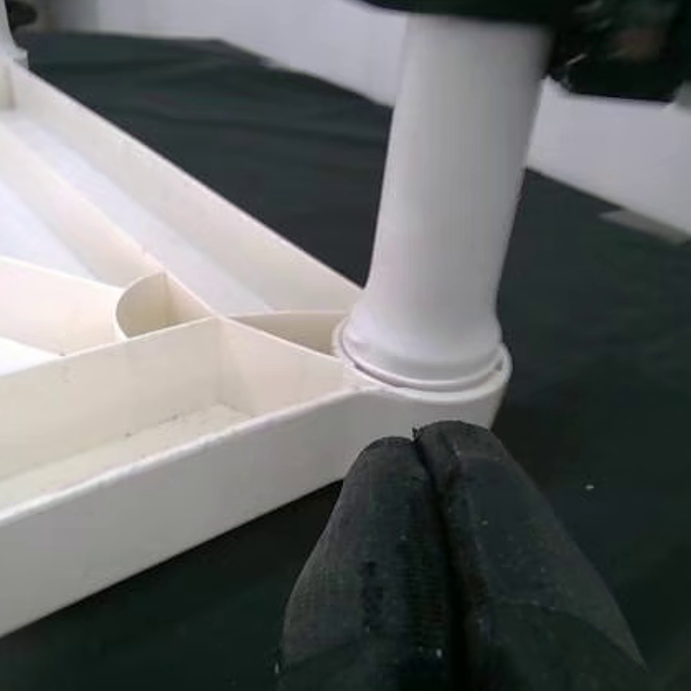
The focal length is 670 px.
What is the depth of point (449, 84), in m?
0.172
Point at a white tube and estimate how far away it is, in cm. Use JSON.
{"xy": [423, 329], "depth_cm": 20.8}
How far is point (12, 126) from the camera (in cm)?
47.4
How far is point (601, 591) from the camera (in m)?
0.065
